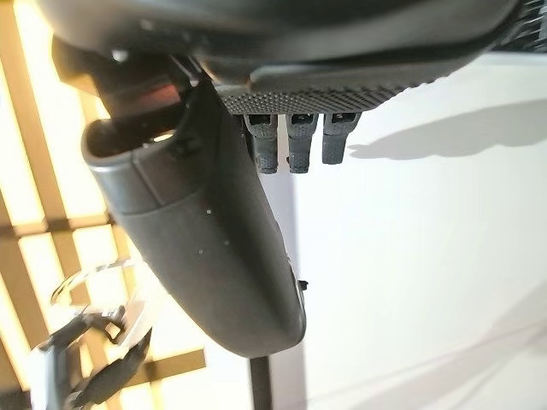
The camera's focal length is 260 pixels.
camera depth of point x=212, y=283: 0.064 meters.
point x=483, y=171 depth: 0.347 meters.
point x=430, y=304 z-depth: 0.377 meters.
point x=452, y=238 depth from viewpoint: 0.359 meters.
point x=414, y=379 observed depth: 0.404 meters.
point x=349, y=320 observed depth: 0.332 meters.
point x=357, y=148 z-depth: 0.279 meters.
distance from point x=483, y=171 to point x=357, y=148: 0.202 meters.
